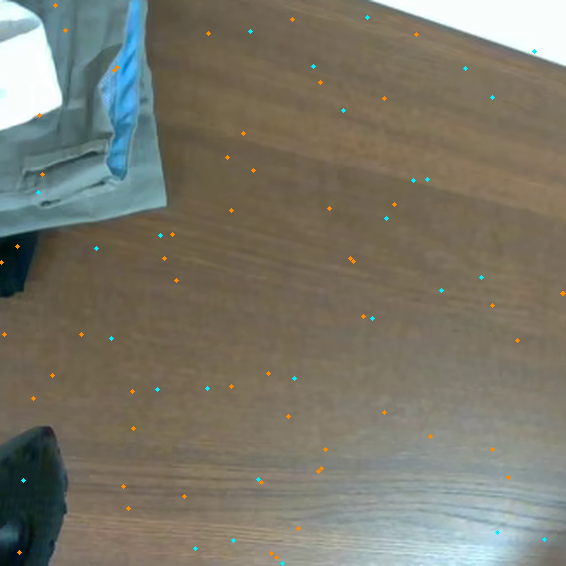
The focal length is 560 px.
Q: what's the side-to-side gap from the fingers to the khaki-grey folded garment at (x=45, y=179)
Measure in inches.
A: left by 7.1
